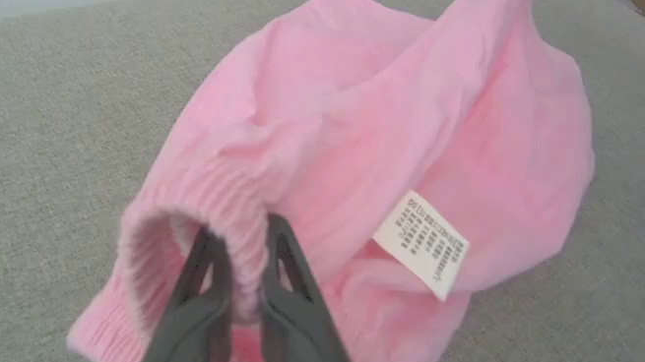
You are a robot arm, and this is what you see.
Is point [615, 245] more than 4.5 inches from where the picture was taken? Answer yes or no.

yes

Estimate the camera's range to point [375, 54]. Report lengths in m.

0.327 metres

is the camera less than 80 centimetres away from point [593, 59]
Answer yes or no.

yes

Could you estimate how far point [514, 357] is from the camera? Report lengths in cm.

21.6 centimetres

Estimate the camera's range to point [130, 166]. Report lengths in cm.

22.3 centimetres

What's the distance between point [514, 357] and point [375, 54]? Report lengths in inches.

7.9 inches

